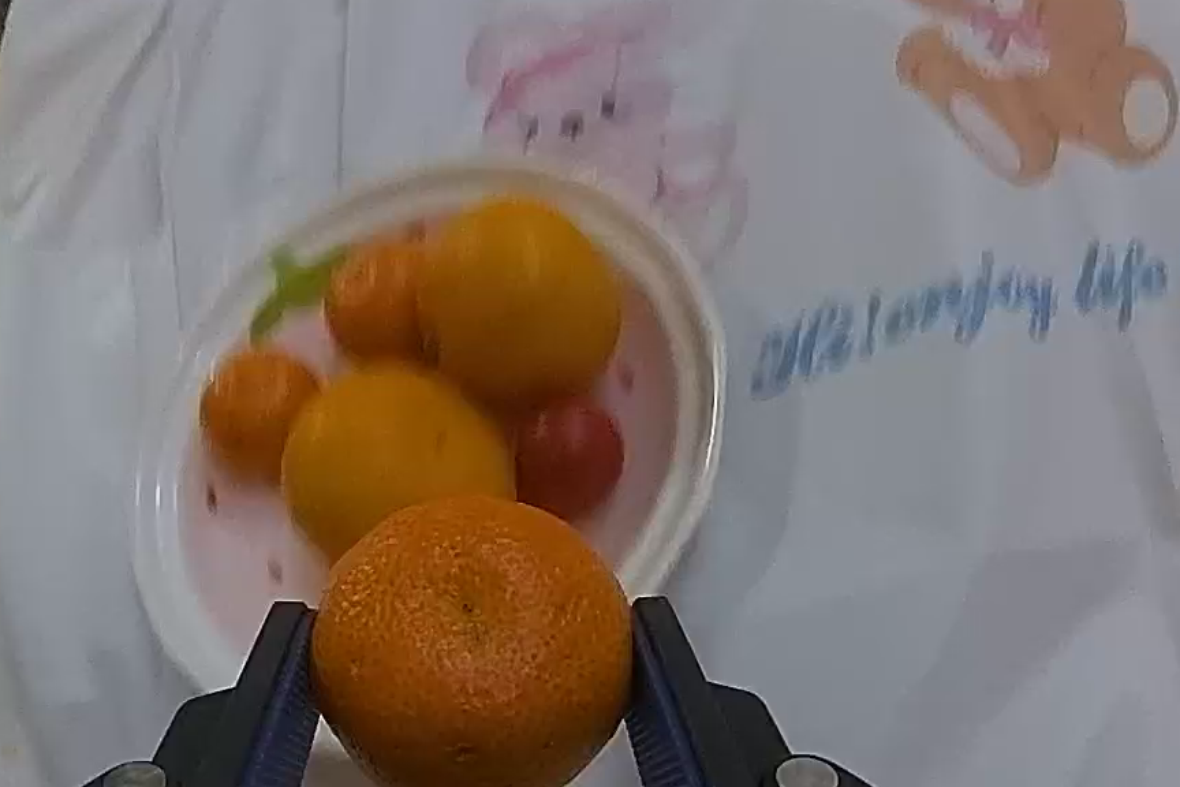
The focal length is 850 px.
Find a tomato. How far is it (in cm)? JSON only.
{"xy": [568, 446], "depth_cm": 22.1}
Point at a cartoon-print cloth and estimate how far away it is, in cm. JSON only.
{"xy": [1168, 342], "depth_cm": 16.9}
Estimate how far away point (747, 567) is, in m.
0.198
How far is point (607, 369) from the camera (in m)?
0.252
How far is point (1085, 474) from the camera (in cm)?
17.0
